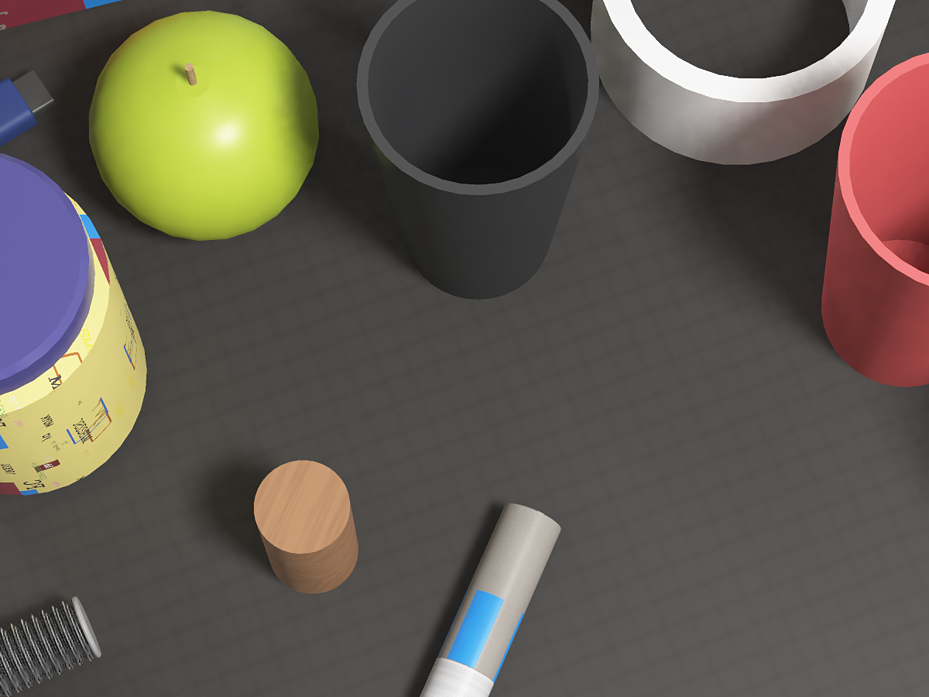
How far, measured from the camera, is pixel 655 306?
0.760m

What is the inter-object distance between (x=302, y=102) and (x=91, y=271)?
0.102 metres

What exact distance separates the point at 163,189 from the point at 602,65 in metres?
0.149

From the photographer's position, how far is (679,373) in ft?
2.469

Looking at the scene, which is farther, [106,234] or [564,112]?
[106,234]

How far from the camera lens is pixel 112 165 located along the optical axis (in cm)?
72.5

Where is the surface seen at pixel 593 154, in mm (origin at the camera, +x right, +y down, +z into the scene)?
(41, -62, 776)

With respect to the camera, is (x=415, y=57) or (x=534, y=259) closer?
(x=415, y=57)

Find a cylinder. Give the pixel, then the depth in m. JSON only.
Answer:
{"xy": [306, 526], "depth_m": 0.686}

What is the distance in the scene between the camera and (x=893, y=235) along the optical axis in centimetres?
75.8

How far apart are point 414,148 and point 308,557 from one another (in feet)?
0.434

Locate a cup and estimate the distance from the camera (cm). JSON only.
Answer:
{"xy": [478, 128], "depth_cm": 74.8}

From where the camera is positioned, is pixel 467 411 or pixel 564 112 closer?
pixel 564 112

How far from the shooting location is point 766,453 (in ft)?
2.443

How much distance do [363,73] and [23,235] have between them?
0.101 m

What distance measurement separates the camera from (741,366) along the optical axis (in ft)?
2.471

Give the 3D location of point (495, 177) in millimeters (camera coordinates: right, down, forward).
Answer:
(10, -54, 769)

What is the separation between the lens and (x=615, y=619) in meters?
0.728

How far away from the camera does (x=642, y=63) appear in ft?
2.413
